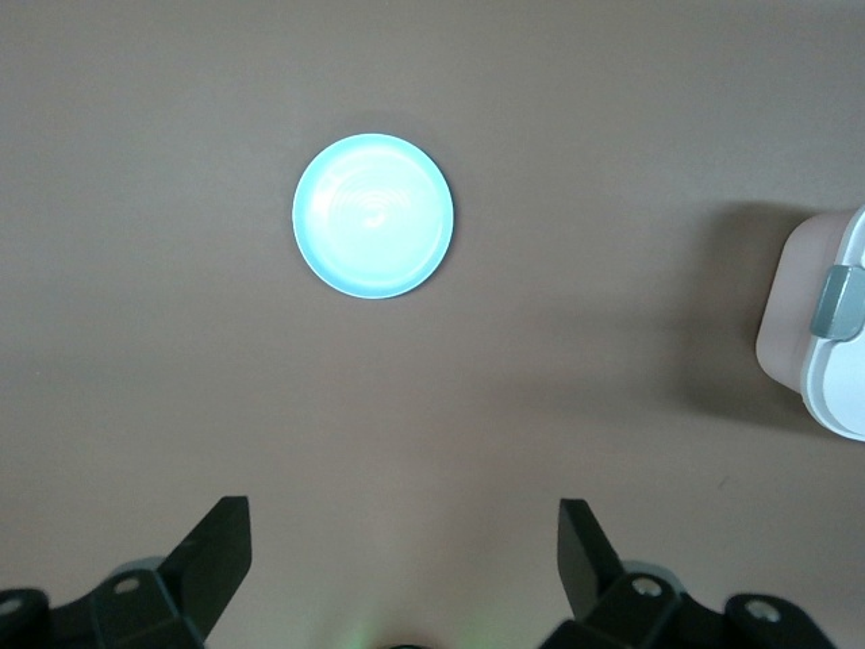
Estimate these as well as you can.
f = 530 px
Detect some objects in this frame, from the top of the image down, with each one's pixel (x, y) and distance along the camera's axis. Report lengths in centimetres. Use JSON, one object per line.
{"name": "light blue round lid", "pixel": [373, 215], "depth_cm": 60.8}
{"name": "white plastic food container", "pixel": [811, 337], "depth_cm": 47.7}

